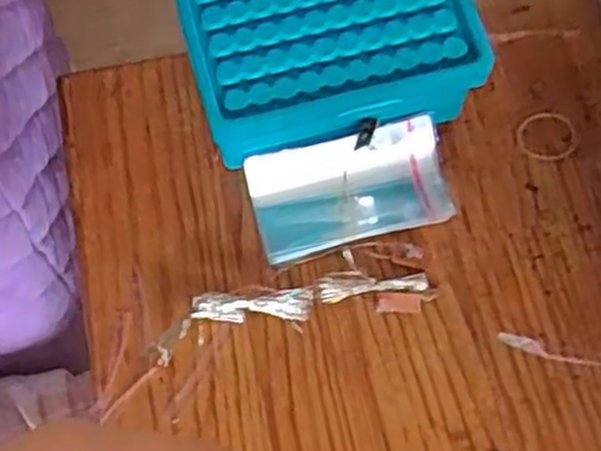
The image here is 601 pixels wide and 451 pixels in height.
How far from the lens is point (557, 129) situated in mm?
454

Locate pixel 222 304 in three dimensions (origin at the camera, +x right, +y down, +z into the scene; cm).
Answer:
(-3.9, 4.0, 40.0)

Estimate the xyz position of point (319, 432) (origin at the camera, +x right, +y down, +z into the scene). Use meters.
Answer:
(0.009, 0.103, 0.391)

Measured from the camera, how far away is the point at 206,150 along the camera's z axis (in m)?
0.45

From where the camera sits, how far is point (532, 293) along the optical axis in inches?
16.51

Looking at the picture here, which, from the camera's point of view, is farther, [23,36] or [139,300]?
[23,36]

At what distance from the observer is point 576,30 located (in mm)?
473

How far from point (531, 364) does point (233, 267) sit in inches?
6.21

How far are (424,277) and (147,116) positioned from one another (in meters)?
0.18

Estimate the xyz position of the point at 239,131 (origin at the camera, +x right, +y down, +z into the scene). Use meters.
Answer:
(-0.028, -0.042, 0.373)

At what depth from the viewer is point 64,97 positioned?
0.47 meters

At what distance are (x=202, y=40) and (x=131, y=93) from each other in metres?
0.09

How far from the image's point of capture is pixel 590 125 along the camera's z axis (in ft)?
1.49

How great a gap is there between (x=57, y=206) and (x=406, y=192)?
8.31 inches

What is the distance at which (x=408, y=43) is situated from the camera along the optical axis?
384mm

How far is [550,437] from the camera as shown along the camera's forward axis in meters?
0.39

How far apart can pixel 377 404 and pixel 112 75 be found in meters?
0.24

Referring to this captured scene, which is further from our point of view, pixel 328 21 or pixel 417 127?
pixel 417 127

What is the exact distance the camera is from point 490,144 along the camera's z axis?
45.1 cm

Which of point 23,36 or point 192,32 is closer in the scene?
point 192,32

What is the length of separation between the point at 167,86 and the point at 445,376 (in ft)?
0.73
